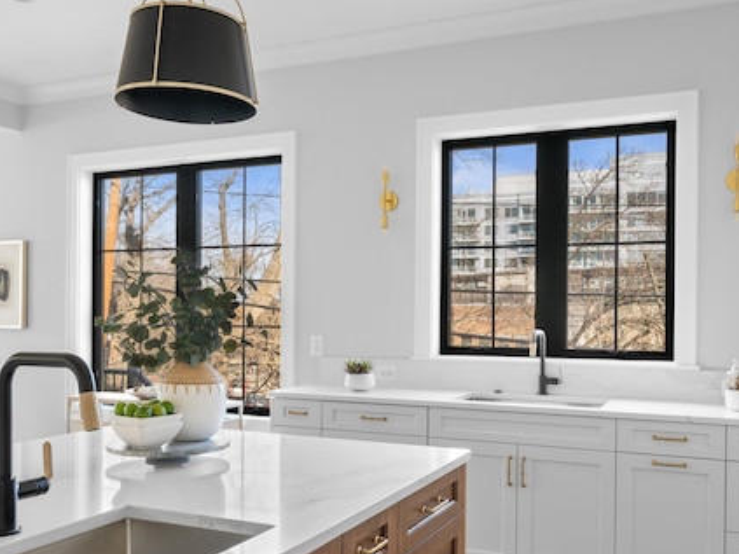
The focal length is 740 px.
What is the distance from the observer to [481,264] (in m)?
4.08

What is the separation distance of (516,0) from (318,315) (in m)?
2.00

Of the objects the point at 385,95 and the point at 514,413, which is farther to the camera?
the point at 385,95

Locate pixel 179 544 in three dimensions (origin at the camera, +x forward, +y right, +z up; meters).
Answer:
(1.42, -0.37, -0.52)

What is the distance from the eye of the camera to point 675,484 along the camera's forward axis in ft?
9.80

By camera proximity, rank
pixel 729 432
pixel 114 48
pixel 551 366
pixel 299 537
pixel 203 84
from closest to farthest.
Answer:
pixel 299 537 → pixel 203 84 → pixel 729 432 → pixel 551 366 → pixel 114 48

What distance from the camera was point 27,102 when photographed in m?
5.44

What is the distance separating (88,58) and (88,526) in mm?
3992

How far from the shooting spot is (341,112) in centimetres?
434

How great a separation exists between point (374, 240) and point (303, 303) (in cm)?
59

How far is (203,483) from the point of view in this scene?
5.45ft

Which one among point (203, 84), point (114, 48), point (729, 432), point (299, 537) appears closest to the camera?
point (299, 537)

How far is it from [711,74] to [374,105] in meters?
1.77

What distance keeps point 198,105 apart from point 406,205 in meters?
2.14

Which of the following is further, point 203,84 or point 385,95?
point 385,95

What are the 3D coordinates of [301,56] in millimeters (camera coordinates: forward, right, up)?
(4427, -397, 1291)

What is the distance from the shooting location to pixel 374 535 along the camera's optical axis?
1512 mm

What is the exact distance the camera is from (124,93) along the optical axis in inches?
75.8

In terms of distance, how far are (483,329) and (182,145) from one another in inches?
89.5

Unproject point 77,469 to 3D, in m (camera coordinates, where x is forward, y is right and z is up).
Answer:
(1.79, -0.70, -0.47)

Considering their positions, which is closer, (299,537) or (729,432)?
(299,537)

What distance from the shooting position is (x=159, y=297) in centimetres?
192

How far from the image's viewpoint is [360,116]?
14.1 feet
